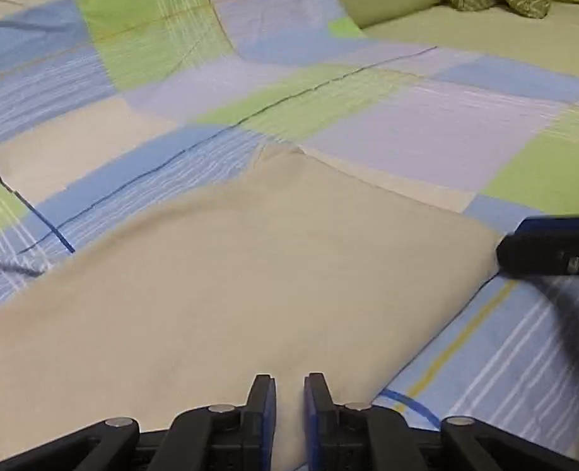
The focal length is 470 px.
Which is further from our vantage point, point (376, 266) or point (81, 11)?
point (81, 11)

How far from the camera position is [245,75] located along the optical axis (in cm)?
54.5

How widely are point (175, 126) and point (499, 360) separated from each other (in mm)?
369

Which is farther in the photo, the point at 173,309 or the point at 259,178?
the point at 259,178

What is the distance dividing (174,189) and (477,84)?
29.1cm

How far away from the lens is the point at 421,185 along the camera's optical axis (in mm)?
279

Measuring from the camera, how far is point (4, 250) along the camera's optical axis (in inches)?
12.00

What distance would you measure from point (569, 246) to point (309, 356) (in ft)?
0.365

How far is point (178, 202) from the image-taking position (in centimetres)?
26.5

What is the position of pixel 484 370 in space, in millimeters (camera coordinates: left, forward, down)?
(-74, 162, 50)

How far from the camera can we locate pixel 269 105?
0.427m

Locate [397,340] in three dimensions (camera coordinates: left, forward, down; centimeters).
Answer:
(-4.1, 17.2, 3.9)

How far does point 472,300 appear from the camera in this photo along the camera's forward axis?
0.621ft

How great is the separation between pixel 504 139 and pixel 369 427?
277 mm

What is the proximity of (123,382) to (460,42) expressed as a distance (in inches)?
29.23

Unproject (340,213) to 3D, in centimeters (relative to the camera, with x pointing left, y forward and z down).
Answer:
(-2.6, 24.5, -1.2)

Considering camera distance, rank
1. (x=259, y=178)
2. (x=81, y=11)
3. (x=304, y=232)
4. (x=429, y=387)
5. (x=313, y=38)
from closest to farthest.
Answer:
1. (x=429, y=387)
2. (x=304, y=232)
3. (x=259, y=178)
4. (x=81, y=11)
5. (x=313, y=38)

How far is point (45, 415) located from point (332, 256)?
0.485ft

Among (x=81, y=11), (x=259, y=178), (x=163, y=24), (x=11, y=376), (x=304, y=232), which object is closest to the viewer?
(x=11, y=376)

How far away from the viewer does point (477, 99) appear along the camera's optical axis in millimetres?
374

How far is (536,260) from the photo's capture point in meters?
0.178

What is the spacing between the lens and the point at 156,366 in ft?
0.595

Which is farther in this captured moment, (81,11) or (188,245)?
(81,11)
